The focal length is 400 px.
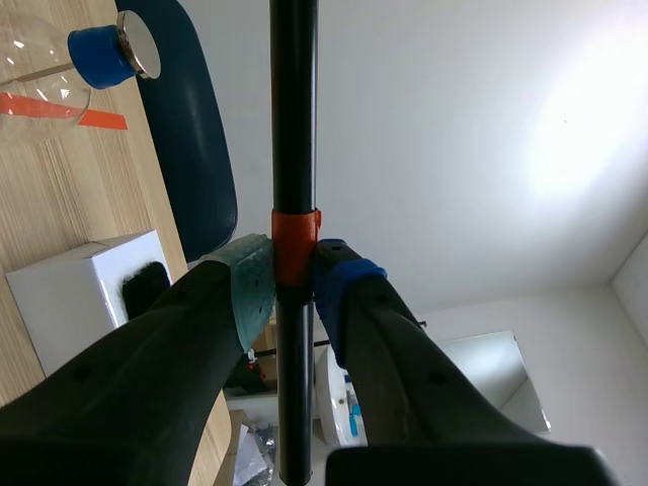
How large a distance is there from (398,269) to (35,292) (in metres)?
1.987

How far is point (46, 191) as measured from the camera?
14.80 inches

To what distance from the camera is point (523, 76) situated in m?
1.321

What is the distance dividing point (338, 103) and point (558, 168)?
1.002 metres

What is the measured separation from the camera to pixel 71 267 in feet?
1.015

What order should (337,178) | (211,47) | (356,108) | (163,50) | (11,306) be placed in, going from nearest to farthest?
(11,306)
(163,50)
(211,47)
(356,108)
(337,178)

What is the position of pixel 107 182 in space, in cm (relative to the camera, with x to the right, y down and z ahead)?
(-26.7, -7.0, 47.3)

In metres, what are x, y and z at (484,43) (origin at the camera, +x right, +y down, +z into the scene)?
(0.480, -0.615, 1.221)

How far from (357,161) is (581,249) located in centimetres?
148.3

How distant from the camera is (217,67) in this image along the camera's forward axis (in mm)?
1237

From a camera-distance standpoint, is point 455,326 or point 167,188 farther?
point 455,326

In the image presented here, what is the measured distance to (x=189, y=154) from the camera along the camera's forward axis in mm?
674

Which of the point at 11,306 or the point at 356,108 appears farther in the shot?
the point at 356,108

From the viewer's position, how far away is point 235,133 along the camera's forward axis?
1.423 metres

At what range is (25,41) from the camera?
0.267 m

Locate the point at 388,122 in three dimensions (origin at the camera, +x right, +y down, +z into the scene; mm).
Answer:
(208, -426, 1420)

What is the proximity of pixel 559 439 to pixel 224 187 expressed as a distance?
7.618 feet

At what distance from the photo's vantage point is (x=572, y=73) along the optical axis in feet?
4.338

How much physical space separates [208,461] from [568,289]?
8.563 ft

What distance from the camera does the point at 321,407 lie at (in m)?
2.162

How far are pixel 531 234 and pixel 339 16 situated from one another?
147.9 cm

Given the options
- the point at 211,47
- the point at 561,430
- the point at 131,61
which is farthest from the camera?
the point at 561,430

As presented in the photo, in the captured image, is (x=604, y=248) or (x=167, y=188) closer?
(x=167, y=188)
